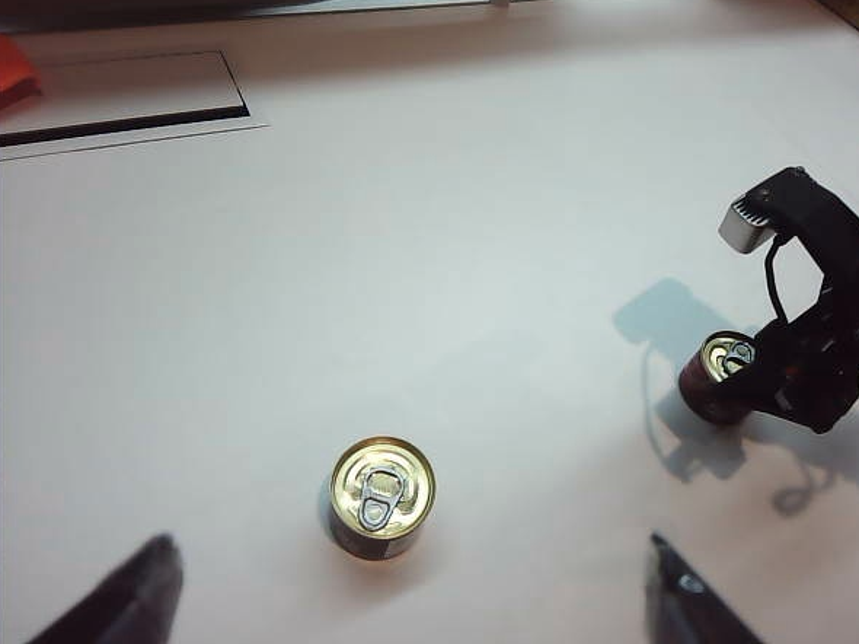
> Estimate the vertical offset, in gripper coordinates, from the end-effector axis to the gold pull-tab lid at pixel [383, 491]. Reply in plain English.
The up/down move of the end effector in its own frame that lines it up with the gold pull-tab lid at pixel [383, 491] is 17.1 cm down.
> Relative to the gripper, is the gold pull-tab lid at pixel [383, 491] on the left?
yep
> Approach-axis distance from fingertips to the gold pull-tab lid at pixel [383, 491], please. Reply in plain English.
Counting only the direction the gripper points, the gold pull-tab lid at pixel [383, 491] is ahead of the jaw tips by 18.2 cm.
